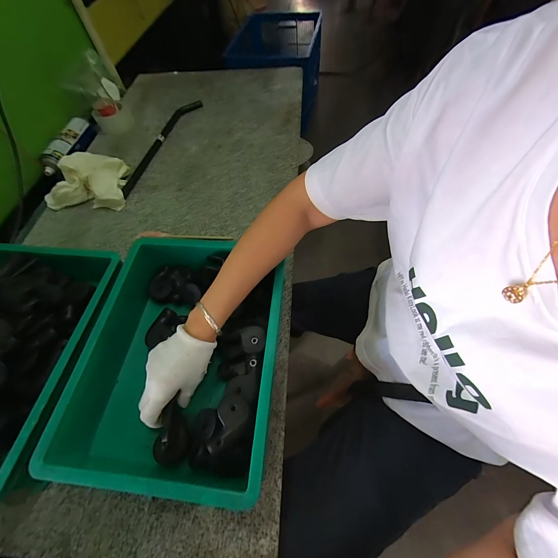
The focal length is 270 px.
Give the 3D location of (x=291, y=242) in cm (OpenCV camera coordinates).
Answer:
(1.8, -5.2, 37.5)

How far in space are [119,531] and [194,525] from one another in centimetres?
9.2

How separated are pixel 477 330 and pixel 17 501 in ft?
1.925

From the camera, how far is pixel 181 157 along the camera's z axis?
0.694 m

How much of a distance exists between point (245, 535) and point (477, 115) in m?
0.493

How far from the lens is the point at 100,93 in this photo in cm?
74.5

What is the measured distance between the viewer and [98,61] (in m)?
0.824

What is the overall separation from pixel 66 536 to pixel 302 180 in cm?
53.3

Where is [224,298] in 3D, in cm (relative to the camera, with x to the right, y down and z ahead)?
(-7.4, 2.6, 36.1)

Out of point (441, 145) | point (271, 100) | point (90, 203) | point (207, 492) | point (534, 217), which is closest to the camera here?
point (534, 217)

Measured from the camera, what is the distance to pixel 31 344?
1.213 ft

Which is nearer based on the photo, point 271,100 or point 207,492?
point 207,492

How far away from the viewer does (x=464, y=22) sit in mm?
1277

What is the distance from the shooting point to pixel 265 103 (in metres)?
0.789

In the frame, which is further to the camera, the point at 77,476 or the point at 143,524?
the point at 143,524

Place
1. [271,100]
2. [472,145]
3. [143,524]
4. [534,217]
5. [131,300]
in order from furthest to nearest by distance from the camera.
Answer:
[271,100], [131,300], [143,524], [472,145], [534,217]

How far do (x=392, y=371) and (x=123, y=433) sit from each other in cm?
41.5

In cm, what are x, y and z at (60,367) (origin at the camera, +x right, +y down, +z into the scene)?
(-29.6, 12.0, 36.1)

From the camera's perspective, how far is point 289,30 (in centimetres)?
163.0

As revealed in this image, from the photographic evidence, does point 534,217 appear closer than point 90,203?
Yes

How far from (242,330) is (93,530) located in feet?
0.981

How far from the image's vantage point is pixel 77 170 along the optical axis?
1.946 ft

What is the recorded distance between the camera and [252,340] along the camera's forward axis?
0.394 meters
